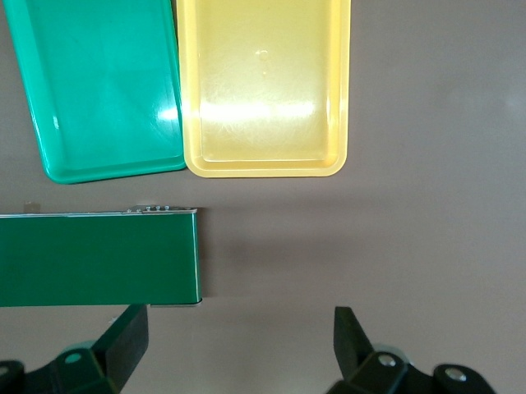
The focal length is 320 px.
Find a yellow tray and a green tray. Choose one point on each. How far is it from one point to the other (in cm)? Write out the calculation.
Yellow tray: pixel (265, 61), depth: about 51.9 cm
Green tray: pixel (97, 59), depth: about 51.9 cm
Offset in the image plane: about 27.7 cm
Depth offset = 51.9 - 51.9 = 0.0 cm
Straight-line distance = sqrt(offset in the image plane^2 + depth offset^2) = sqrt(27.7^2 + 0.0^2) = 27.7 cm
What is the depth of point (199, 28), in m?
0.51
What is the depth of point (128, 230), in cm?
49.5
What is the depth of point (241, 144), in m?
0.54
